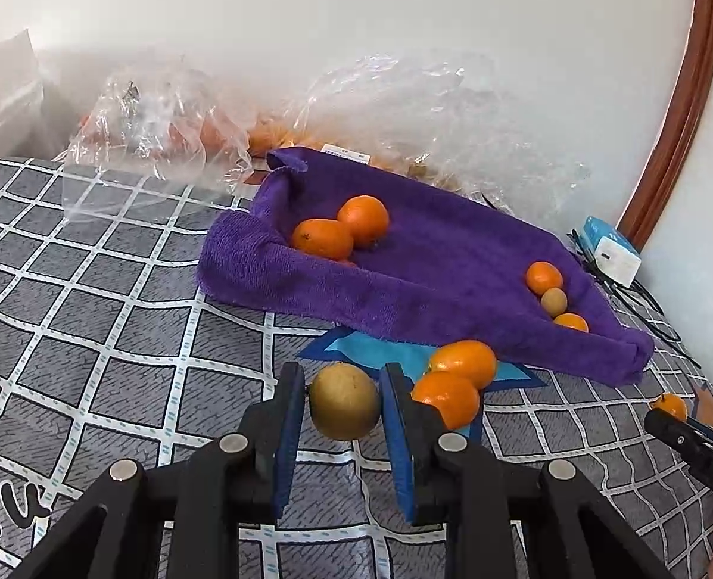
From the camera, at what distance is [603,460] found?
190 mm

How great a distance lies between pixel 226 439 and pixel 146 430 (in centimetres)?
8.0

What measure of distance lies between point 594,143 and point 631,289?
0.27 m

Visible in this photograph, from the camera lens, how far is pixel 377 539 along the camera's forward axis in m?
0.12

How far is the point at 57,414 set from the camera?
0.368 ft

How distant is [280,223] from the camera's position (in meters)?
0.24

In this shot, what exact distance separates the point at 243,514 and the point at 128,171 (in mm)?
298

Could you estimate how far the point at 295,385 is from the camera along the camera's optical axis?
104mm

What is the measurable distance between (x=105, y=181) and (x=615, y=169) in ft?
2.63

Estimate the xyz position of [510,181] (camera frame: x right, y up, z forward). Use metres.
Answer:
(0.222, 0.153, 0.480)

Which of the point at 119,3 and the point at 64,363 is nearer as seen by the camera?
the point at 64,363

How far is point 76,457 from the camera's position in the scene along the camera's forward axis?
0.10 meters

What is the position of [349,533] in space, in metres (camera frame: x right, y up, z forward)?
(-0.002, -0.096, 0.121)

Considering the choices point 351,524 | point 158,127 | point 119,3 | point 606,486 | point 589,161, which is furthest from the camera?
point 589,161

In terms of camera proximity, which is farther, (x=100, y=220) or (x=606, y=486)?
(x=100, y=220)

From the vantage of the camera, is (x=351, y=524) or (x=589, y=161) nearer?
(x=351, y=524)

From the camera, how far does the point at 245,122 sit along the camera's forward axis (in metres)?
0.34

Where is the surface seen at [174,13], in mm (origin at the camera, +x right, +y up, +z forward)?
(-241, 371, 342)

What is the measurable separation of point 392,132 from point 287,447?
43.5cm

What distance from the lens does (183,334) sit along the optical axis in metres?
0.17

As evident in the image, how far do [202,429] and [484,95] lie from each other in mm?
536

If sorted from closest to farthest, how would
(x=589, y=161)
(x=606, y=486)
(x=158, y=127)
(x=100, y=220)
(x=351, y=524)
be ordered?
(x=351, y=524) < (x=606, y=486) < (x=100, y=220) < (x=158, y=127) < (x=589, y=161)

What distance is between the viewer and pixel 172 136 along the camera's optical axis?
282 mm
